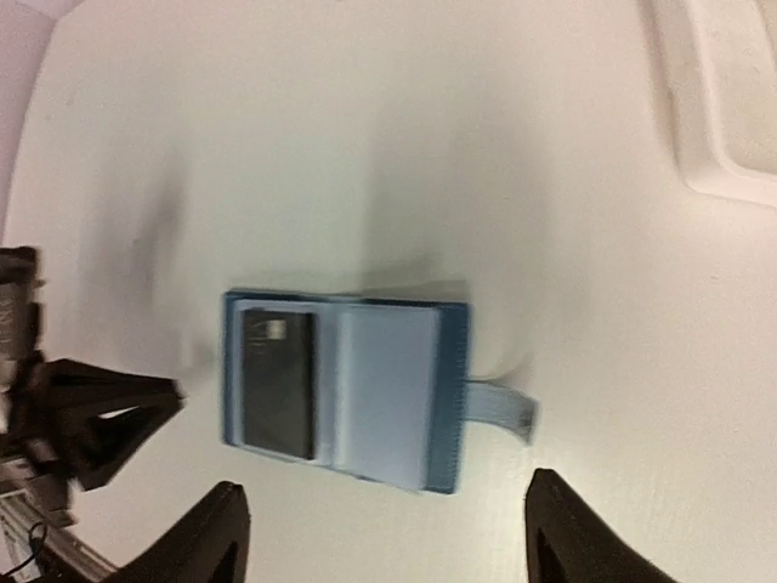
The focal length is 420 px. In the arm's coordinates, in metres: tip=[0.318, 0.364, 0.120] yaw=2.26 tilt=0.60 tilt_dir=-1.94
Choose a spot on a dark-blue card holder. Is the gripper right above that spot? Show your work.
Dark-blue card holder: at (452, 389)
Going straight down, the gripper lands at: (452, 405)
Error right in the image ≈ -0.001 m
Error up in the image ≈ 0.008 m
Image right, in the arm's axes = (cos(yaw), sin(yaw)) = (cos(2.26), sin(2.26)) = (-0.636, 0.772)
Image up, in the arm's axes = (-sin(yaw), cos(yaw)) = (-0.772, -0.636)
Move = error right · image right + error up · image up = -0.001 · (-0.636, 0.772) + 0.008 · (-0.772, -0.636) = (-0.006, -0.006) m
Goal = tip + move = (0.318, 0.364) + (-0.006, -0.006) = (0.312, 0.358) m
Length of the move = √((-0.006)² + (-0.006)²) = 0.008 m
Lined up (within 0.02 m)? 0.008 < 0.02, so yes
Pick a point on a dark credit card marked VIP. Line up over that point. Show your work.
Dark credit card marked VIP: at (279, 383)
Going straight down, the gripper lands at: (452, 405)
Error right in the image ≈ -0.098 m
Error up in the image ≈ 0.008 m
Image right, in the arm's axes = (cos(yaw), sin(yaw)) = (cos(2.26), sin(2.26)) = (-0.636, 0.772)
Image up, in the arm's axes = (-sin(yaw), cos(yaw)) = (-0.772, -0.636)
Move = error right · image right + error up · image up = -0.098 · (-0.636, 0.772) + 0.008 · (-0.772, -0.636) = (0.056, -0.081) m
Goal = tip + move = (0.318, 0.364) + (0.056, -0.081) = (0.374, 0.283) m
Length of the move = √(0.056² + (-0.081)²) = 0.098 m
Lined up before moving (within 0.02 m)? 0.098 ≥ 0.02, so no
